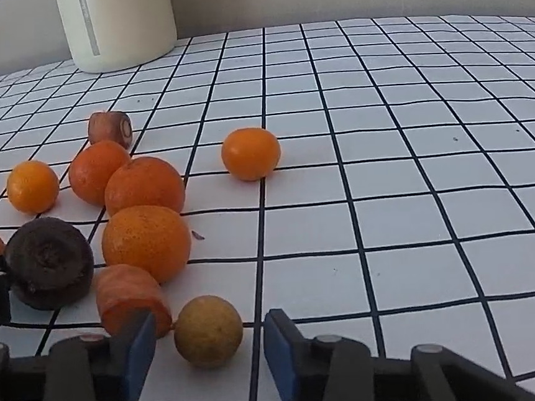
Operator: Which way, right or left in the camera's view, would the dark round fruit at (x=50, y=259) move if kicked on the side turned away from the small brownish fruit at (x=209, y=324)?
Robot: right
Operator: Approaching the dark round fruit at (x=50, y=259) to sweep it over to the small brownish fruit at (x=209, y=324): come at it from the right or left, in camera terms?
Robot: left
